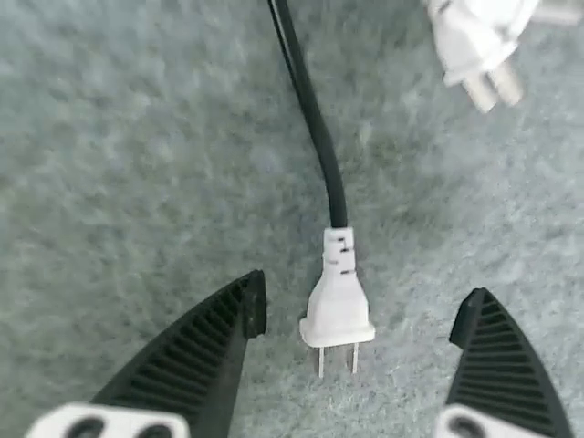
The camera is separated from the plug at 338,314 by 5.4 in.
The camera is separated from the carpet at 137,136 by 5.1 in.
The camera is separated from point 467,40 by 5.6 in.
The camera is separated from point 548,343 by 6.8 in.
